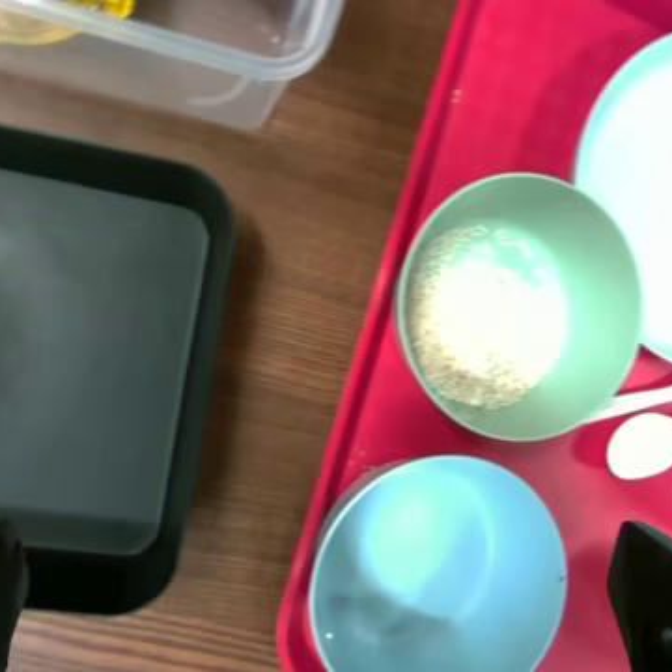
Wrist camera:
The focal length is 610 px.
Point the gripper at the red tray seen at (x=534, y=49): going by the camera picture, up or down?
up
Estimate the distance from the fingertips to the spoon seen at (x=654, y=437).
about 29.8 cm
The gripper must shift which way to line up with the red tray seen at (x=534, y=49), left or right?
right
How far ahead of the fingertips is the red tray seen at (x=534, y=49), measured along the gripper's pointing direction?
about 28.4 cm
